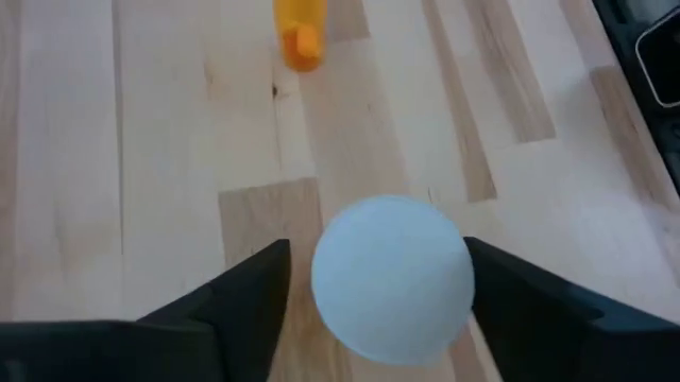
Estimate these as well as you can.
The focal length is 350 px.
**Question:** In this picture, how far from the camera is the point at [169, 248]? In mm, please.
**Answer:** Looks like 154 millimetres.

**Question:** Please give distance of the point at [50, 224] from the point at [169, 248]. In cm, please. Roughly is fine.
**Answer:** 5 centimetres or so.

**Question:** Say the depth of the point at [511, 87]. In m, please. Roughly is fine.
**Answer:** Somewhere near 0.19 metres.

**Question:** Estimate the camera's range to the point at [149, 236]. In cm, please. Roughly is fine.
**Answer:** It's 15 centimetres away.

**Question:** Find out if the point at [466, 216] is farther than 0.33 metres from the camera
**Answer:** No.

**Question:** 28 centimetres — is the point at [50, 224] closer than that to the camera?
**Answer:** Yes.

